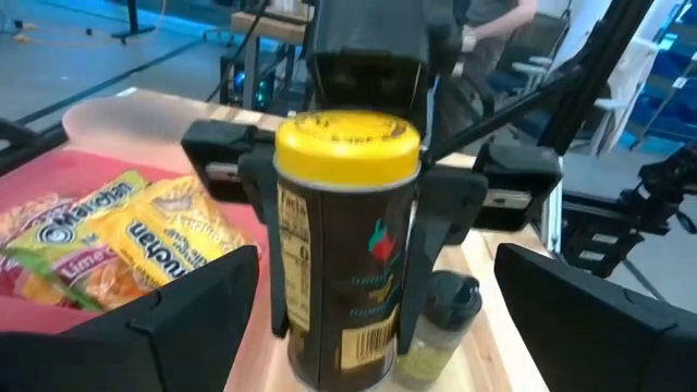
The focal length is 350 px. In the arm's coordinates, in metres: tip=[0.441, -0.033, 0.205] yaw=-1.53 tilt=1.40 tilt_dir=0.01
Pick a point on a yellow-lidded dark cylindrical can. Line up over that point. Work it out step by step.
Yellow-lidded dark cylindrical can: at (347, 245)
Where the gripper would land: (354, 357)
Error right in the picture ≈ -0.012 m
Error up in the picture ≈ 0.007 m
Picture right, in the arm's axes = (cos(yaw), sin(yaw)) = (cos(-1.53), sin(-1.53)) = (0.041, -0.999)
Picture up, in the arm's axes = (-sin(yaw), cos(yaw)) = (0.999, 0.041)
Move = error right × picture right + error up × picture up = -0.012 × (0.041, -0.999) + 0.007 × (0.999, 0.041) = (0.007, 0.012) m
New position = tip + move = (0.441, -0.033) + (0.007, 0.012) = (0.448, -0.021) m
Length of the move = √(0.007² + 0.012²) = 0.014 m
Already lined up (within 0.02 m)? 0.014 < 0.02, so yes
